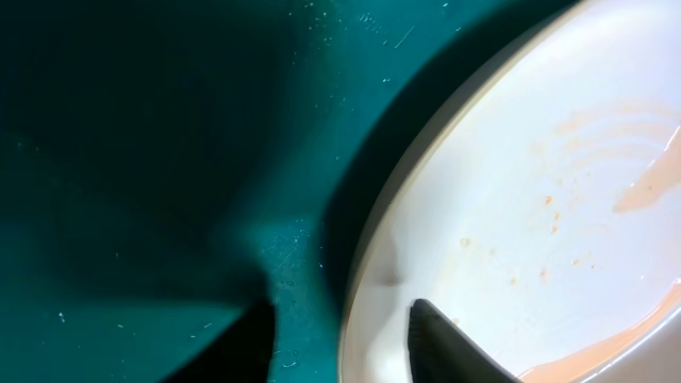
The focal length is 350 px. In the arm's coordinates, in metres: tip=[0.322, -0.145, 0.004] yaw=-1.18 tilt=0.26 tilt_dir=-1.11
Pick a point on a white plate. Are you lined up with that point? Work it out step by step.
White plate: pixel (526, 233)
Spot straight below the gripper: (330, 289)
Error right in the picture ≈ 0.067 m
Error up in the picture ≈ 0.011 m
Picture right, in the arm's axes = (cos(yaw), sin(yaw)) = (cos(-1.18), sin(-1.18)) = (0.381, -0.925)
Picture up, in the arm's axes = (-sin(yaw), cos(yaw)) = (0.925, 0.381)
Move = error right × picture right + error up × picture up = 0.067 × (0.381, -0.925) + 0.011 × (0.925, 0.381) = (0.036, -0.058) m
New position = tip + move = (0.322, -0.145) + (0.036, -0.058) = (0.358, -0.203) m
Distance to move = √(0.036² + (-0.058)²) = 0.068 m
Lined up (within 0.02 m)? 0.068 ≥ 0.02, so no
